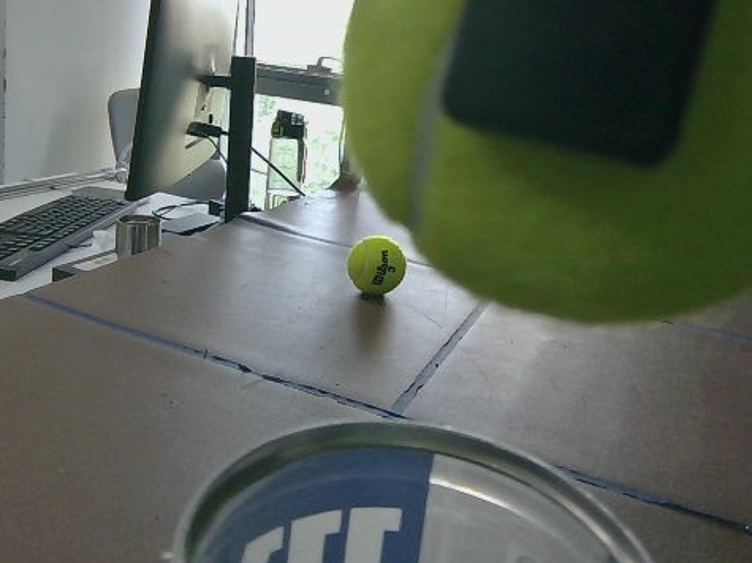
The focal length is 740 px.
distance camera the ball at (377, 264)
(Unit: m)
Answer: ~0.820 metres
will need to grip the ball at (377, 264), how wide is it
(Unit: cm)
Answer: ~6.2 centimetres
